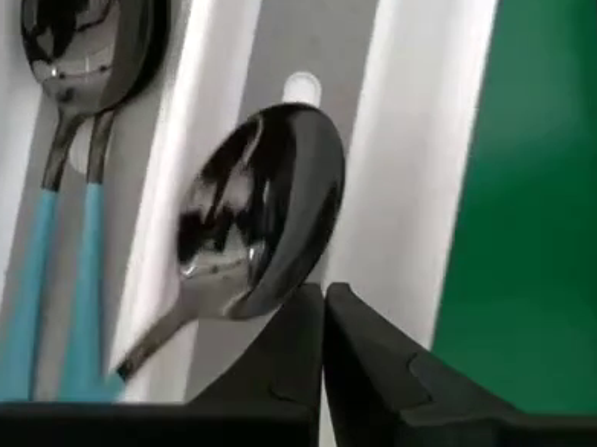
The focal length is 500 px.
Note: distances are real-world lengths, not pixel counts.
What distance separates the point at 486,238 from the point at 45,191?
0.129m

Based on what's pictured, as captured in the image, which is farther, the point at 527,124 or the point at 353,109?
the point at 527,124

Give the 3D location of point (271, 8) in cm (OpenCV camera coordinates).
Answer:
(-0.8, -5.7, 13.1)

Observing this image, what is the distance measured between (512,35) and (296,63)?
7.1cm

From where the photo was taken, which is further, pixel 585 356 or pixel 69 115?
pixel 585 356

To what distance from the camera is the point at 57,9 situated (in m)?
0.114

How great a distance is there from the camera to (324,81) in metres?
0.131

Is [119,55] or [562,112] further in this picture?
[562,112]

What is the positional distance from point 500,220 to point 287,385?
0.371 ft

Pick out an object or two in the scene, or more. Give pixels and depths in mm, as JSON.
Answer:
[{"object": "spoon", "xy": [249, 226], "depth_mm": 114}]

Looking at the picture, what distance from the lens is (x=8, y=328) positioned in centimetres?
12.8

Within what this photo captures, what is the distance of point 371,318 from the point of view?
0.088 meters

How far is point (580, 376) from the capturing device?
0.158 metres

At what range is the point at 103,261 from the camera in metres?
0.131

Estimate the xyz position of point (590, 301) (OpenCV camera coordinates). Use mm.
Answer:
(90, 24, 158)

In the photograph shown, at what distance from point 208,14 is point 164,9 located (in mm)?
12

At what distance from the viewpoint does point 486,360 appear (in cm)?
15.6

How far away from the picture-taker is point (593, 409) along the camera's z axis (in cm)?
15.9
